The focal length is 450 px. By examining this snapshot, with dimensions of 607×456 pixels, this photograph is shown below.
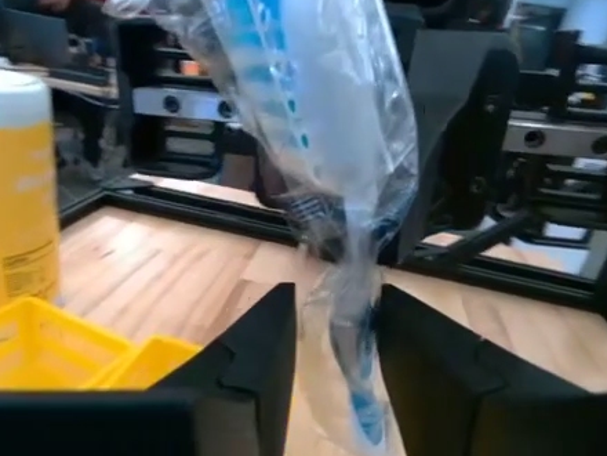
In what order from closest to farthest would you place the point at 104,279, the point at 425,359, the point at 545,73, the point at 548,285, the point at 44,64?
1. the point at 425,359
2. the point at 545,73
3. the point at 104,279
4. the point at 548,285
5. the point at 44,64

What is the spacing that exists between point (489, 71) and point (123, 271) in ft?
1.560

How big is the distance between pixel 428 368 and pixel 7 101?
0.360 meters

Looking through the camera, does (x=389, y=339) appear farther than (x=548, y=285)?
No

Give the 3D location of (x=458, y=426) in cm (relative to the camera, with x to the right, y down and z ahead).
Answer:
(2.2, 2.8, 6.3)

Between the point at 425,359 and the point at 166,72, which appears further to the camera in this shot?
the point at 166,72

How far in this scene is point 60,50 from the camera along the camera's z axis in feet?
6.872

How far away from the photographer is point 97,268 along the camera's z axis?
509 mm

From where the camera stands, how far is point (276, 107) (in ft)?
0.289

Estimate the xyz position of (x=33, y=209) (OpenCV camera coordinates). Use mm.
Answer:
(-223, -15, 362)

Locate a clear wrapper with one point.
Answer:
(306, 130)

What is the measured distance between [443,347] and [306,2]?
65mm

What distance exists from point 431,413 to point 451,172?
8.7cm

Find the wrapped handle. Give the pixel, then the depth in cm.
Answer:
(351,328), 10.0 cm

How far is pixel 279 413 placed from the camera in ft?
0.266

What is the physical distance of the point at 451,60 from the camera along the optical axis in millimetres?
124

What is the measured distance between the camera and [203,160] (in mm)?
176

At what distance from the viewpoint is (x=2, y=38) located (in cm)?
214.3

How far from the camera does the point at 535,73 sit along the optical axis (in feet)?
0.477
